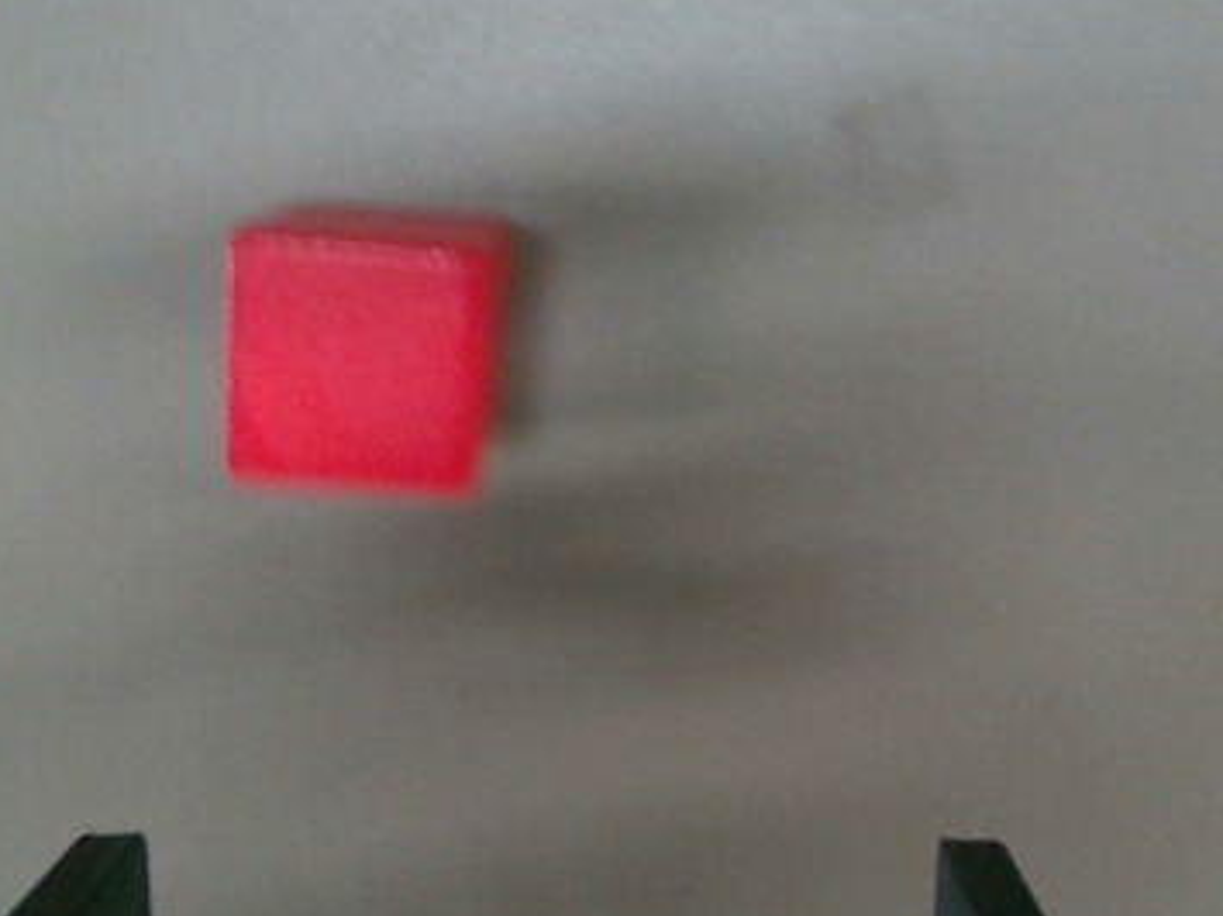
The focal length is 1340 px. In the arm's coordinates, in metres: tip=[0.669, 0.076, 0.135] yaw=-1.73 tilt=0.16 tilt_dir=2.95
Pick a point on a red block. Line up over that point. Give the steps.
Red block: pixel (363, 315)
Going straight down, the gripper lands at: (589, 466)
Error right in the picture ~ -0.040 m
Error up in the picture ~ 0.048 m
Picture right, in the arm's axes = (cos(yaw), sin(yaw)) = (cos(-1.73), sin(-1.73)) = (-0.159, -0.987)
Picture up, in the arm's axes = (-sin(yaw), cos(yaw)) = (0.987, -0.159)
Move = error right * picture right + error up * picture up = -0.040 * (-0.159, -0.987) + 0.048 * (0.987, -0.159) = (0.054, 0.032) m
Target = tip + move = (0.669, 0.076) + (0.054, 0.032) = (0.723, 0.108) m
Length of the move = sqrt(0.054**2 + 0.032**2) = 0.063 m
Lined up before the move (within 0.02 m)? 0.063 >= 0.02, so no
